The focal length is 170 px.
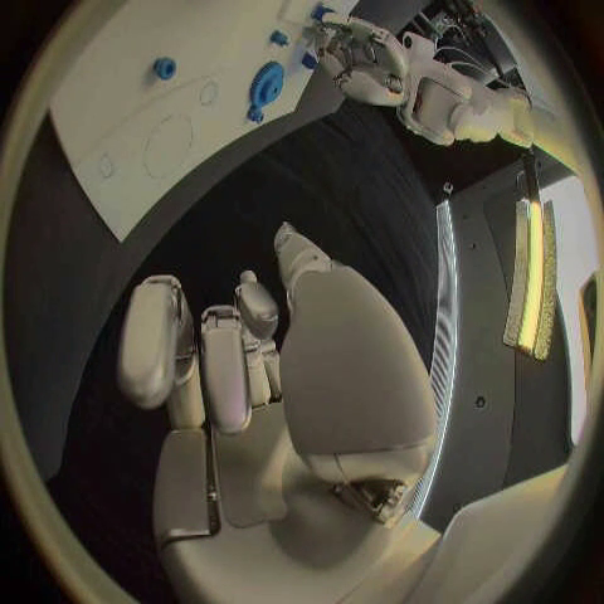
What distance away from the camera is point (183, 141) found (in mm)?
138

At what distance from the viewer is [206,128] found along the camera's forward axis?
0.513ft

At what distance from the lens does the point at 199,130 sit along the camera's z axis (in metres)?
0.147

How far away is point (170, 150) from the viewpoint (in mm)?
129

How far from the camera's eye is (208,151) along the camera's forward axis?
0.633ft
